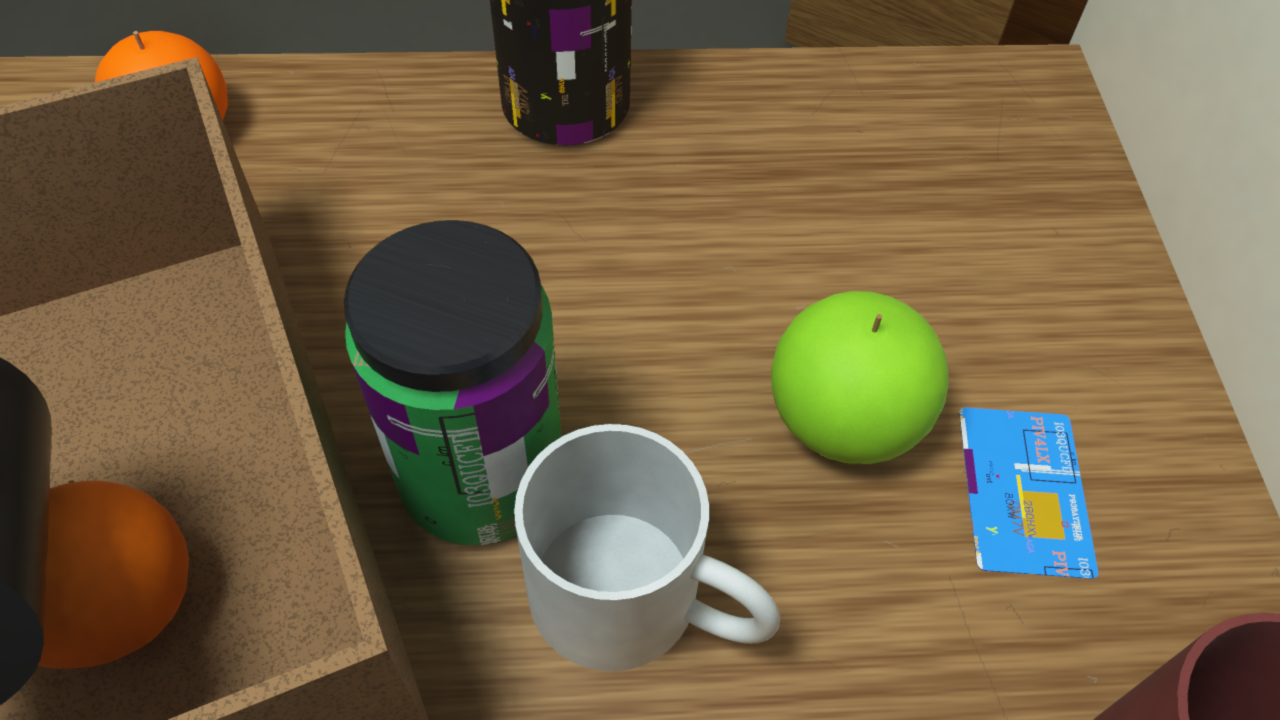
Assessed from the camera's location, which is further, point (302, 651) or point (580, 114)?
point (580, 114)

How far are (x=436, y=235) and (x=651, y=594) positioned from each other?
15.5 centimetres

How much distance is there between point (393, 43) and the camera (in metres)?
1.69

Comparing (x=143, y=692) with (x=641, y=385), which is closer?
(x=143, y=692)

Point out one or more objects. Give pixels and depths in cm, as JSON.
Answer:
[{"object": "mug", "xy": [624, 540], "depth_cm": 47.8}, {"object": "card", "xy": [1026, 494], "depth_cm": 49.9}]

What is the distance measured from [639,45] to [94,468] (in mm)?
1349

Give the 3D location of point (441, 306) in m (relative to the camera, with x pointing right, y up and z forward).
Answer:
(-0.071, 0.019, 0.380)

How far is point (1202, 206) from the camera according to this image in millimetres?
552

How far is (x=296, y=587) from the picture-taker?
1.519 ft

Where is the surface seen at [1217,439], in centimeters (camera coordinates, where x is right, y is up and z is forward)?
(28.2, -3.9, 51.9)

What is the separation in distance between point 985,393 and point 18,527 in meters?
0.42

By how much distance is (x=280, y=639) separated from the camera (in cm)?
45.0

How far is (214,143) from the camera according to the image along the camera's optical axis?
1.481ft

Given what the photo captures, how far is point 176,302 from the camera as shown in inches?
21.62

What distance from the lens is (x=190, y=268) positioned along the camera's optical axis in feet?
1.84

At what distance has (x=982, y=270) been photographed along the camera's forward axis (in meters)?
0.58

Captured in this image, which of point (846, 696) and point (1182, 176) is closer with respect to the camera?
point (846, 696)

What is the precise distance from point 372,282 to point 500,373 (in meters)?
0.06
